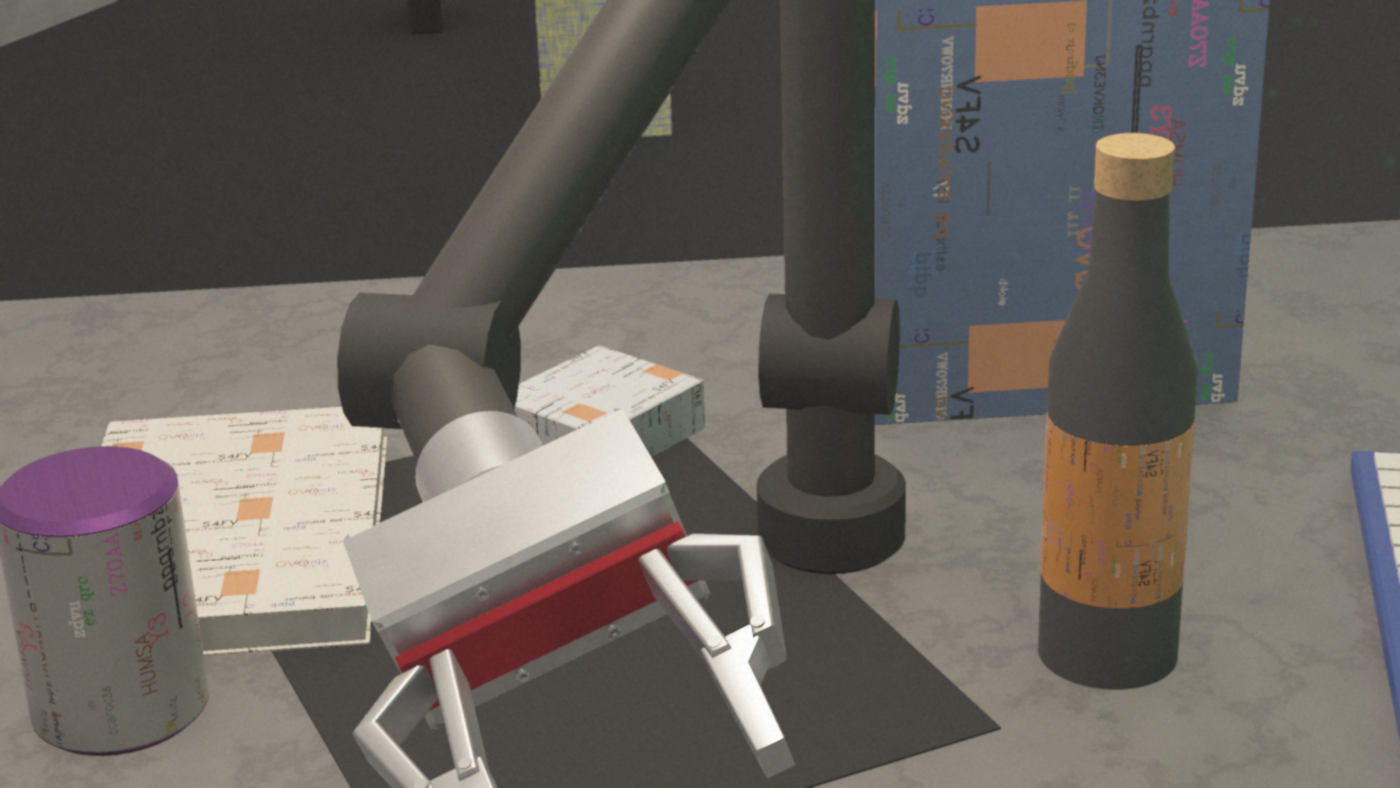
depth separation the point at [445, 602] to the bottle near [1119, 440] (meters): 0.166
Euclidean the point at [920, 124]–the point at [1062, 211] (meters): 0.089
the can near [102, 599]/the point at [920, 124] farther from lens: point at [920, 124]
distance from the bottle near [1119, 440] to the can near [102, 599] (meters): 0.410
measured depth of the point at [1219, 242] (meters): 1.158
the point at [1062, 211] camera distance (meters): 1.144
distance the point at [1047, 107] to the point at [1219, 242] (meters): 0.120
